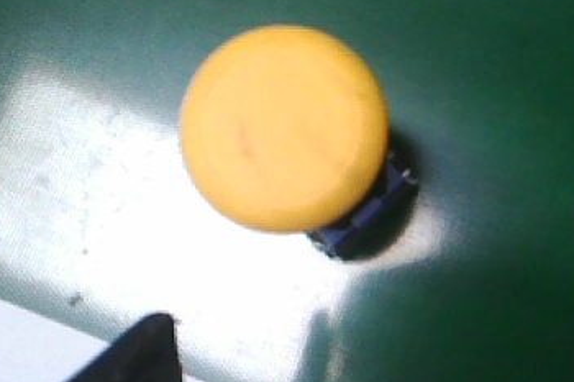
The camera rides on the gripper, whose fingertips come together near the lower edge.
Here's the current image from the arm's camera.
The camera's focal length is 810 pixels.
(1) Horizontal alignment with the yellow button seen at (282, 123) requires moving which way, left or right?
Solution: My answer: left.
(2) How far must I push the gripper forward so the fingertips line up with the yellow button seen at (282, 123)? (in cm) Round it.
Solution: About 4cm.
